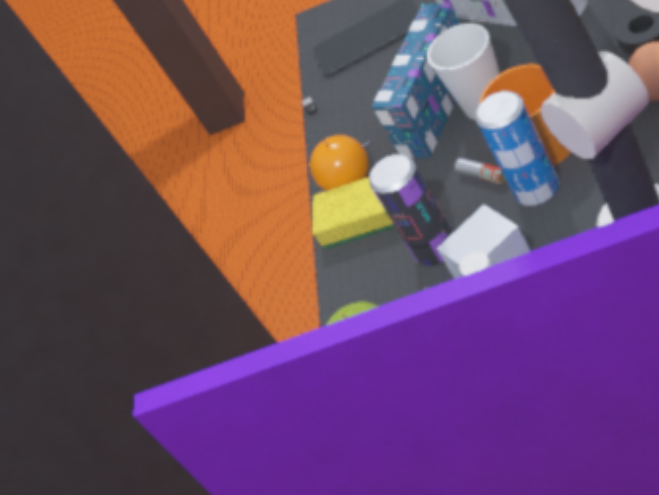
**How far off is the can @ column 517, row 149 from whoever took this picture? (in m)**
1.35

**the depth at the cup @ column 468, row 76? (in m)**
1.48

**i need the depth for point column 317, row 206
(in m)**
1.52

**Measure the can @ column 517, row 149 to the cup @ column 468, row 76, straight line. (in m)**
0.17

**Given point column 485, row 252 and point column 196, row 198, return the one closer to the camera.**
point column 485, row 252

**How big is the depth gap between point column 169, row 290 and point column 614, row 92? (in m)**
0.86

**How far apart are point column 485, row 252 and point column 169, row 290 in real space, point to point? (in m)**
0.80

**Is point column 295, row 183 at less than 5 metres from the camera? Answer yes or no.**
yes

